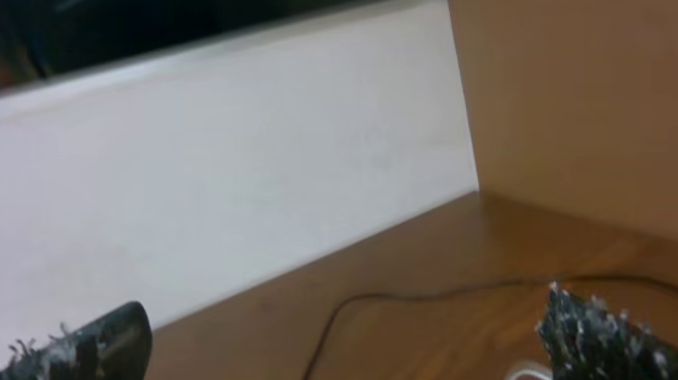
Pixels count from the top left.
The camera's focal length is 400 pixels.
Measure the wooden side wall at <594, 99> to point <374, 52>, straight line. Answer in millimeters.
Around 323 millimeters.
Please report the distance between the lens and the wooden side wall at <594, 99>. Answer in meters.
0.510 meters.
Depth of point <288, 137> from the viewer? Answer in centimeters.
61.8 centimeters, roughly.
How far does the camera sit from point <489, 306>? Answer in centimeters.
Point <489, 306> sits about 45.3 centimeters away.
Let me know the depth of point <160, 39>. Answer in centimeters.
Somewhere near 59.9 centimeters.
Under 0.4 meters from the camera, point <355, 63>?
Nope.
